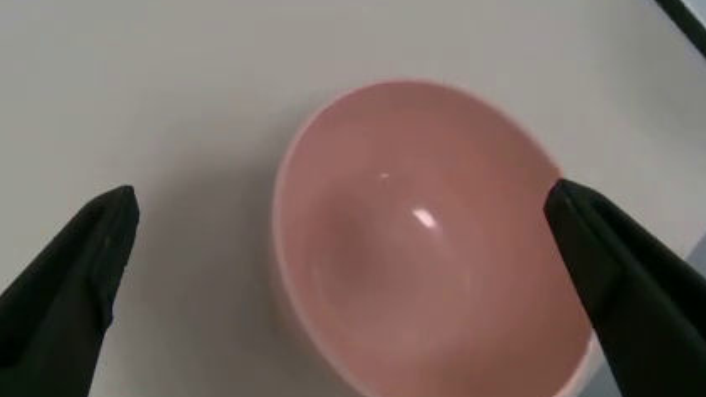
**Question:** Identify the one closer to the camera: the spot at pixel (x=230, y=136) or the spot at pixel (x=25, y=364).
**Answer:** The spot at pixel (x=25, y=364).

**Question:** Looking at this photo, what's the depth of the spot at pixel (x=522, y=324)? Round it.
**Answer:** 26 cm.

**Question:** Would you say the spot at pixel (x=332, y=34) sits under 63 cm away from the camera?
**Answer:** Yes.

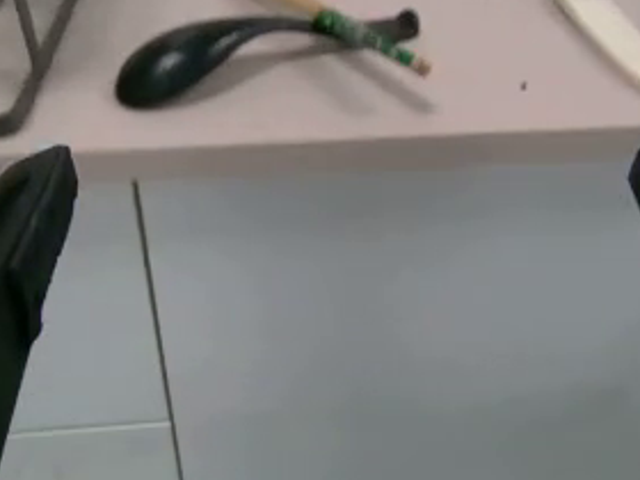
**Question:** Identify the one closer to the camera: the spot at pixel (x=170, y=273) or the spot at pixel (x=506, y=362).
**Answer:** The spot at pixel (x=170, y=273).

**Question:** Looking at this photo, what's the depth of the spot at pixel (x=220, y=163)? Round it.
**Answer:** 33 cm.

**Question:** Would you say the spot at pixel (x=122, y=42) sits under 70 cm away from the camera?
**Answer:** Yes.

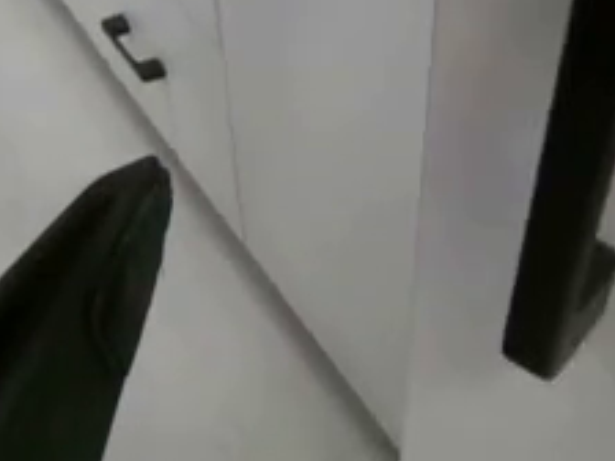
**Question:** Identify the one closer to the camera: the spot at pixel (x=352, y=190) or the spot at pixel (x=86, y=6).
**Answer:** The spot at pixel (x=352, y=190).

**Question:** Looking at this photo, what's the depth of the spot at pixel (x=319, y=69)? Round it.
**Answer:** 51 cm.

**Question:** Would you say the spot at pixel (x=237, y=421) sits under 130 cm away from the camera?
**Answer:** Yes.

